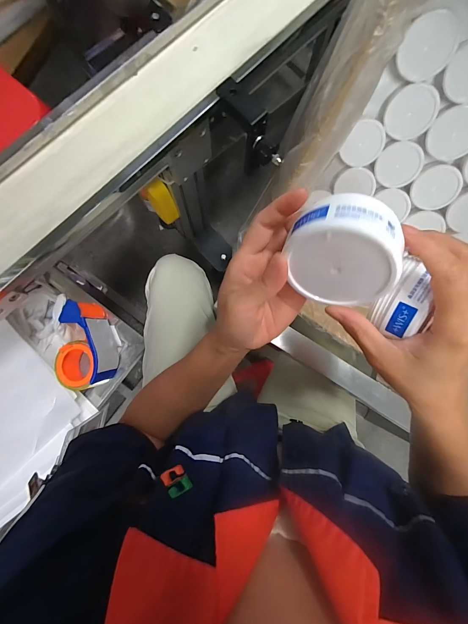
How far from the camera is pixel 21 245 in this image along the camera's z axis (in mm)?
401

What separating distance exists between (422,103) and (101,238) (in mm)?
926

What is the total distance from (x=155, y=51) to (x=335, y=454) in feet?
1.848

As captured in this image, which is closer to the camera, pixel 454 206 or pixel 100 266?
pixel 454 206

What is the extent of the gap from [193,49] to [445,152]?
1.389 feet

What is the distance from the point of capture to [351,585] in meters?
0.159

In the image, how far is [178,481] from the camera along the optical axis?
224mm

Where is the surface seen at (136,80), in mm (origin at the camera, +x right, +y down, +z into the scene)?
(-139, -328, 398)

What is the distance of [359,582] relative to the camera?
0.160 meters

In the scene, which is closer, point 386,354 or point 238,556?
point 238,556

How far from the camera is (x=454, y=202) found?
0.501 meters

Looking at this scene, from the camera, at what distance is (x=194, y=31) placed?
403mm

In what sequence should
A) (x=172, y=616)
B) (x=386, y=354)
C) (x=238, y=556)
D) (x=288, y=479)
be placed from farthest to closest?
1. (x=288, y=479)
2. (x=386, y=354)
3. (x=238, y=556)
4. (x=172, y=616)

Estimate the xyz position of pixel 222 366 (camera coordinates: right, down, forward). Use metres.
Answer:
(-0.011, 0.055, 0.285)

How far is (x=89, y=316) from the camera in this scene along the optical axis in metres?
0.510

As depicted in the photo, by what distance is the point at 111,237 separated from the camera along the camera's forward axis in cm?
99.1

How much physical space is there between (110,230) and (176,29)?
0.702 meters

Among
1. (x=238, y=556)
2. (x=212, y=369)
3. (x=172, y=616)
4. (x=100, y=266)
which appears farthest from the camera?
(x=100, y=266)

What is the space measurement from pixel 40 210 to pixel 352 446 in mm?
507

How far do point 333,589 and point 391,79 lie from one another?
0.652 m

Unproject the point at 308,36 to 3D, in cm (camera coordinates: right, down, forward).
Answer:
(11.0, -40.5, 41.2)

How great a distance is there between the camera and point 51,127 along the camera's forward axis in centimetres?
37.1

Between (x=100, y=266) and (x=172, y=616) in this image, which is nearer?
(x=172, y=616)
